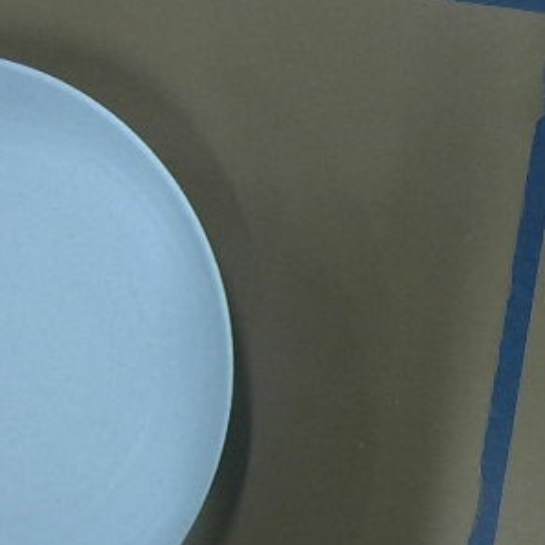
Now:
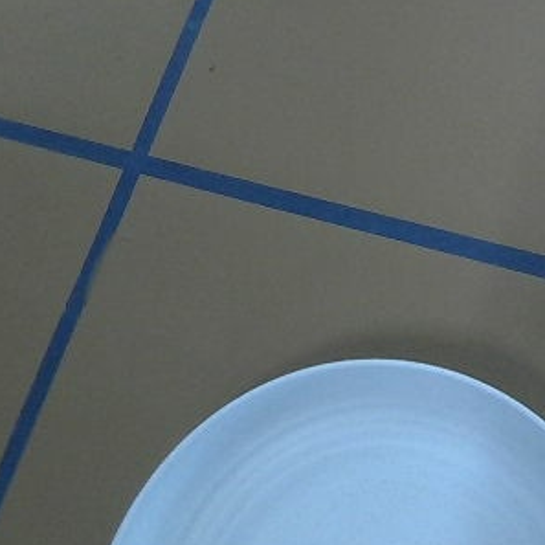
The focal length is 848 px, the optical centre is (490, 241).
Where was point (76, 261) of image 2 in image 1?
out of view
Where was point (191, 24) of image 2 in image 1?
out of view
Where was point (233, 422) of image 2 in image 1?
out of view
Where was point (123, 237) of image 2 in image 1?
out of view
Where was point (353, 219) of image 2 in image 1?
out of view
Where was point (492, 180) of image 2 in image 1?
out of view
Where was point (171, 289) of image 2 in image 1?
out of view
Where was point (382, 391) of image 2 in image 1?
out of view
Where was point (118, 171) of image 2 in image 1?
out of view
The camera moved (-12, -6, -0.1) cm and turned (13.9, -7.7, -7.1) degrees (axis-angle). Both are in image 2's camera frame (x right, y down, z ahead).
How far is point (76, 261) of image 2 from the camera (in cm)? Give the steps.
Match in image 1: out of view, so can't triangulate
Depth ~ 41.6 cm
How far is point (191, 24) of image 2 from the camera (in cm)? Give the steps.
Match in image 1: out of view, so can't triangulate
Depth ~ 44.1 cm
